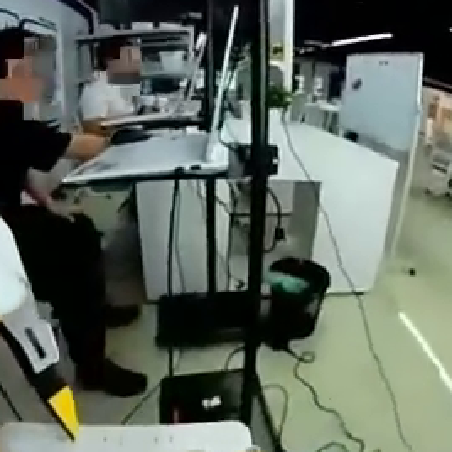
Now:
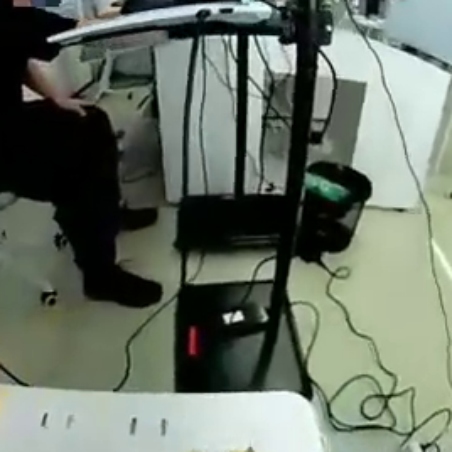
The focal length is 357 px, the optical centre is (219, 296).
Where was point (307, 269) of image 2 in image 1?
[276, 356]
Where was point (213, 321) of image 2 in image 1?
[194, 406]
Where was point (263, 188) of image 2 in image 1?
[233, 285]
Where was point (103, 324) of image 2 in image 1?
[97, 411]
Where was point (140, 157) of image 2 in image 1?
[121, 256]
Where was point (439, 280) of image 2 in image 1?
[399, 352]
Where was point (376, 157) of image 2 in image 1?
[334, 248]
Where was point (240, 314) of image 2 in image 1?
[217, 399]
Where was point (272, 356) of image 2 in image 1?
hidden
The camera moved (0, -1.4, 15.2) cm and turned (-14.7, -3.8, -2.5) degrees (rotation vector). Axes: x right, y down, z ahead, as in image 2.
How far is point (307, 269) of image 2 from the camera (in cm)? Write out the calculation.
In image 1: (276, 356)
Lens distortion: small
With the camera's turn undone = (276, 356) rotated by (14.7, 3.8, 2.5) degrees = (299, 267)
Disparity in x = 299 - 307 = -8 px, too small to triangulate
Depth by eye ≈ 131.8 cm
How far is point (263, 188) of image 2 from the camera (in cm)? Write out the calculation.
In image 1: (233, 285)
Lens distortion: too large to triangulate
Depth by eye ≈ 160.3 cm
